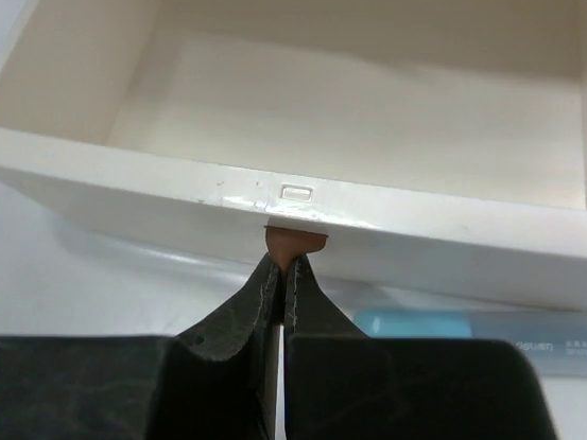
**Say how much deeper the bottom drawer at (377, 119) sits than the point at (254, 193). Answer in a sentence.**
With the point at (254, 193) set to zero depth, the bottom drawer at (377, 119) sits at 3.5 in.

**Is the point at (549, 254) less than 6 in out from the lens? Answer yes or no.**
Yes

**i need the depth for the point at (468, 93)
Answer in a sentence.**
The picture puts the point at (468, 93) at a depth of 8.0 in.

